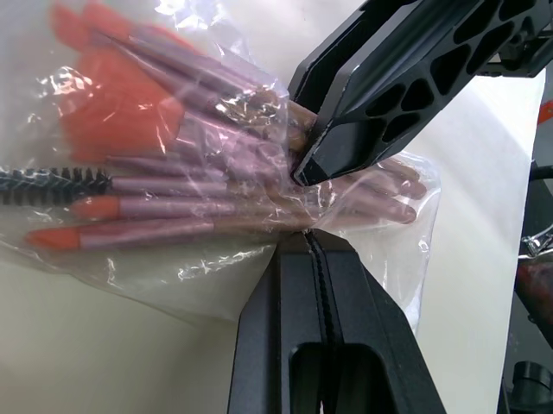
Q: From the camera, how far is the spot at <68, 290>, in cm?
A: Approximately 7 cm.
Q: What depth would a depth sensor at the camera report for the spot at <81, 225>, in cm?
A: Approximately 7 cm.
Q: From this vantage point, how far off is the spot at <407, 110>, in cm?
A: Approximately 8 cm.
